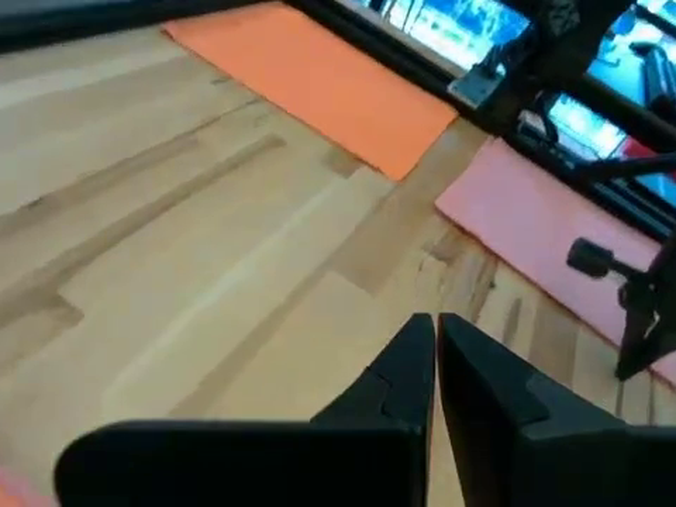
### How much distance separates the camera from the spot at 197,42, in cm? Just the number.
51.8

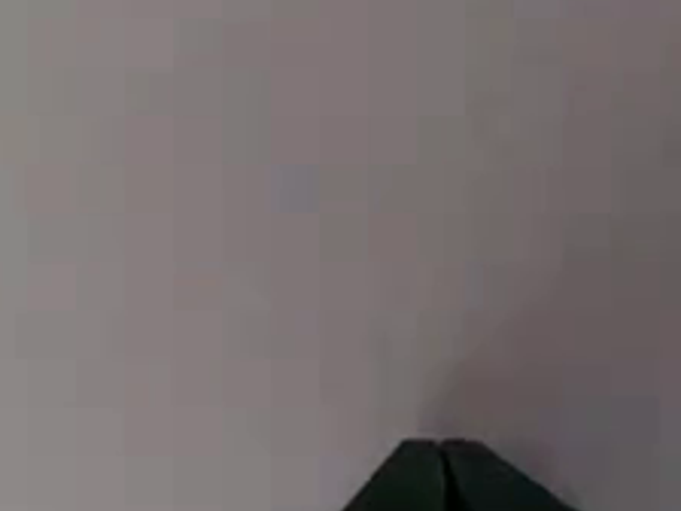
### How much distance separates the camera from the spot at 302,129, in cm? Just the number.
11.0

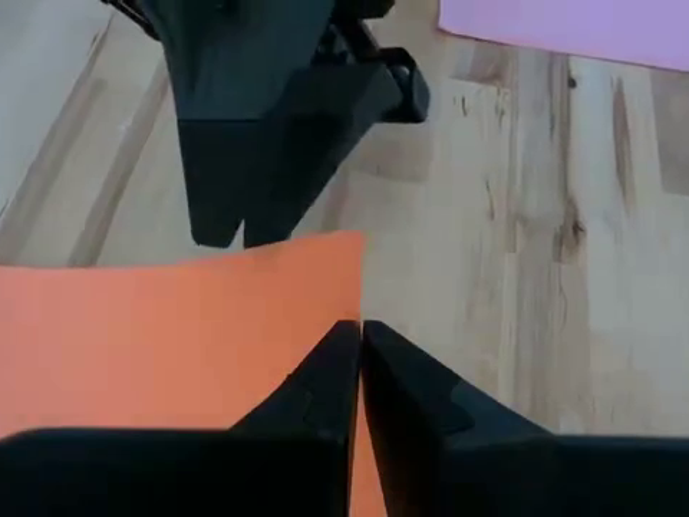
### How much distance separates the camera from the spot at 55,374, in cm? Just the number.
20.1

